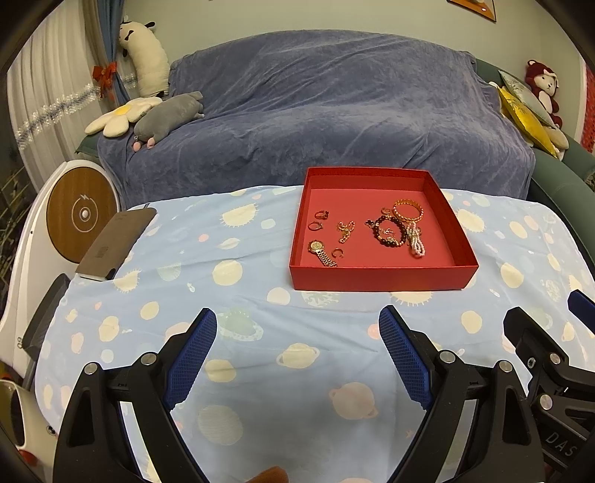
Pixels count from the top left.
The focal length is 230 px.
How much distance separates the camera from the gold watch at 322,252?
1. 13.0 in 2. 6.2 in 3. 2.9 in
1.

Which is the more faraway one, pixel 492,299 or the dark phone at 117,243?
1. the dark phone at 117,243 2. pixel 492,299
1.

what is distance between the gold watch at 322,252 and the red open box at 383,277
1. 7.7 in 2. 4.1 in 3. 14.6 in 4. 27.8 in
2.

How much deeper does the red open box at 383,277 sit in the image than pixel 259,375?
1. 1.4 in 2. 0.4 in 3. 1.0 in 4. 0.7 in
1.

